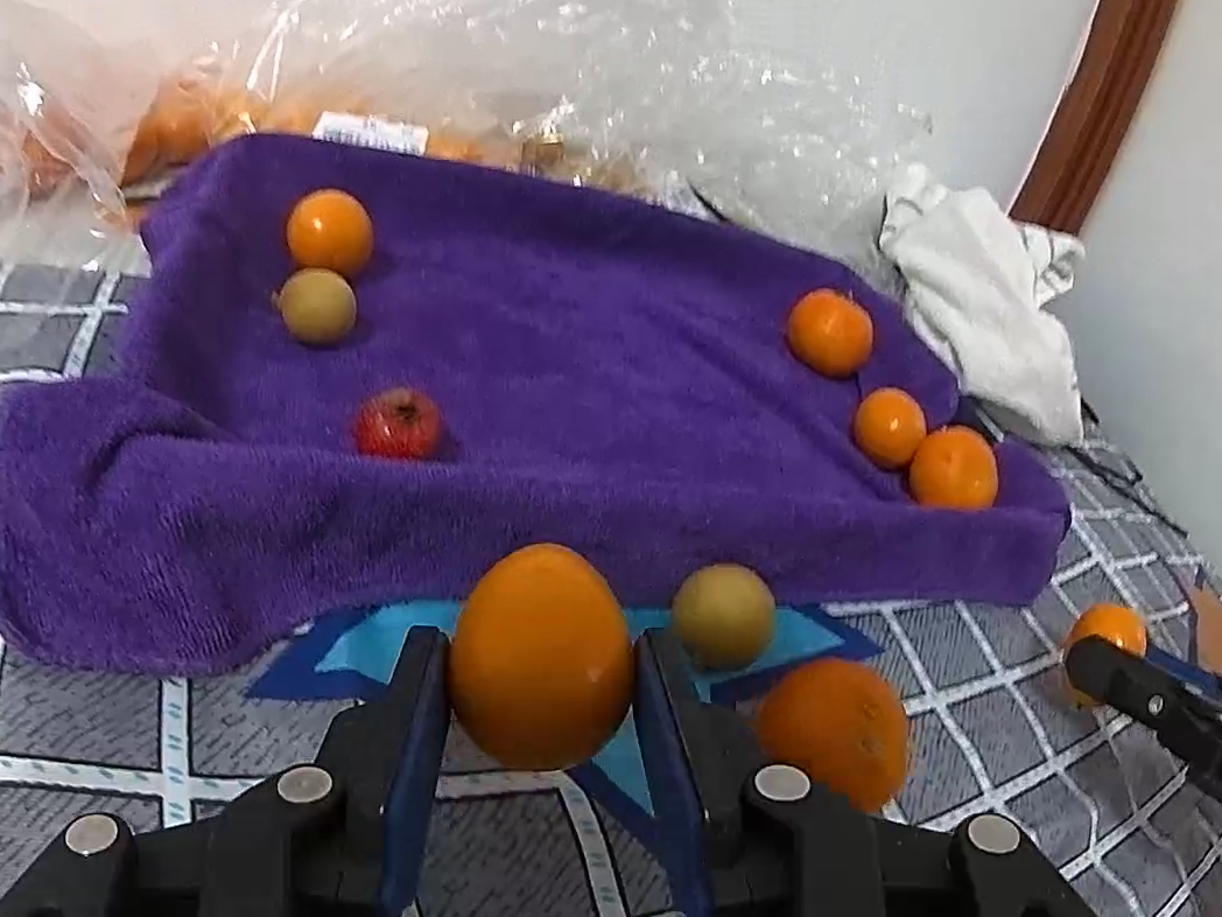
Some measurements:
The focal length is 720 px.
**Question:** Hey, which is nearer the camera, the smooth oval orange fruit at column 541, row 674 or the red fruit at column 399, row 427? Return JSON.
**Answer:** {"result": "smooth oval orange fruit"}

**Question:** What distance is the purple towel from the camera at? Report lengths in mm. Return JSON.
**Answer:** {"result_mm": 127}

**Question:** Set the gripper width for the smooth oval orange fruit at column 541, row 674: how wide is it? Report lengths in mm. Return JSON.
**Answer:** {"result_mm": 29}

